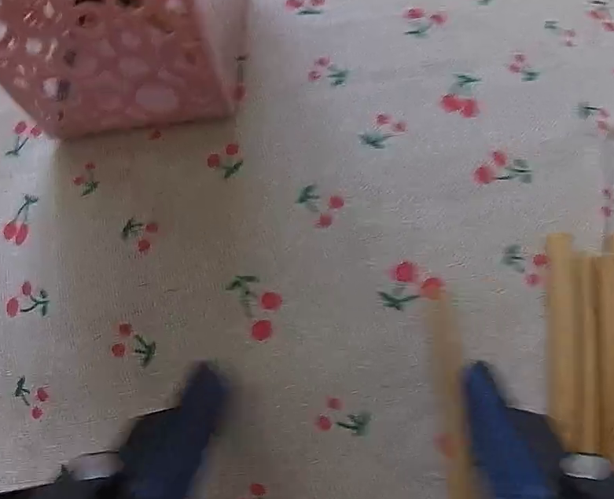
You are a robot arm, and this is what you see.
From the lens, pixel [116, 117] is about 14.4 centimetres away.
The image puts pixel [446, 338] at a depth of 12.2 centimetres.
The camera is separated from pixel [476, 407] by 9.9 centimetres.
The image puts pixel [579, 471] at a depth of 7.1 centimetres.
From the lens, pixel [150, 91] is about 13.3 centimetres away.
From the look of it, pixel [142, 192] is 14.3 centimetres from the camera.
